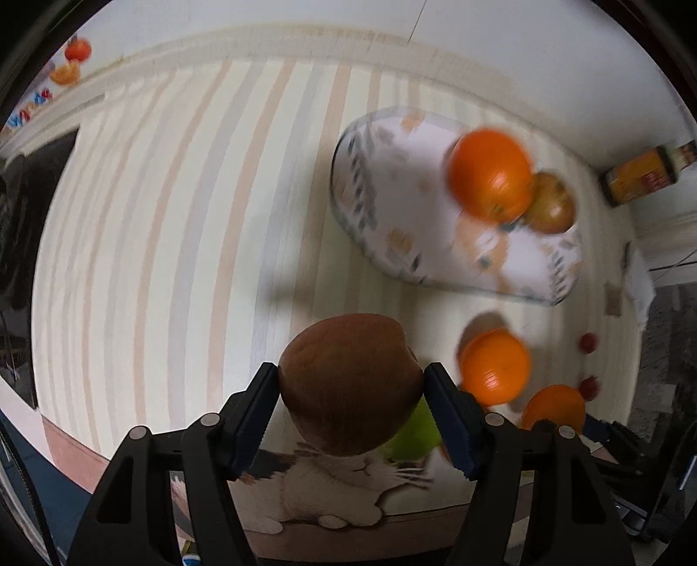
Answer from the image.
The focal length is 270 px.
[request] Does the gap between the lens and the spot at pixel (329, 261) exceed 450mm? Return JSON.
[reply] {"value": false}
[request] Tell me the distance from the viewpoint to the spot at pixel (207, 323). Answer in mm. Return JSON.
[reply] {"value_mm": 183}
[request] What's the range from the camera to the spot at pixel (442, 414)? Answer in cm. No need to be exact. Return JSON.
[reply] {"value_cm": 9}
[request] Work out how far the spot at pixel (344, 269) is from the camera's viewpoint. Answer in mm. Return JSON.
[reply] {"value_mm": 200}
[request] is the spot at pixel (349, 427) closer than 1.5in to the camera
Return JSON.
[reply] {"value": false}
